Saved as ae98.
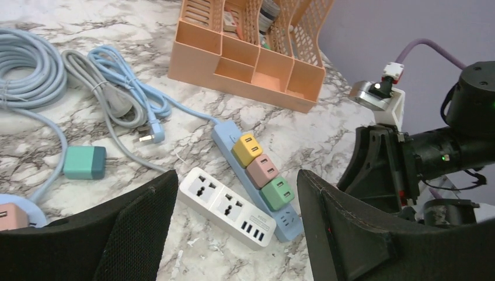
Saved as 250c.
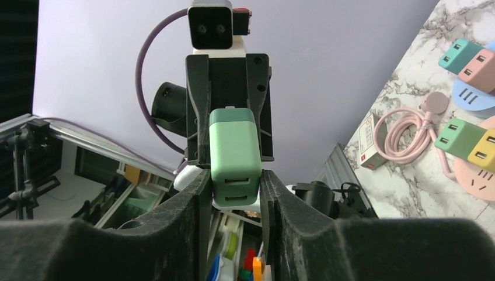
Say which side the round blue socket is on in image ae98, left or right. Left
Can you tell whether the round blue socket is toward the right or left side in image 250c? Right
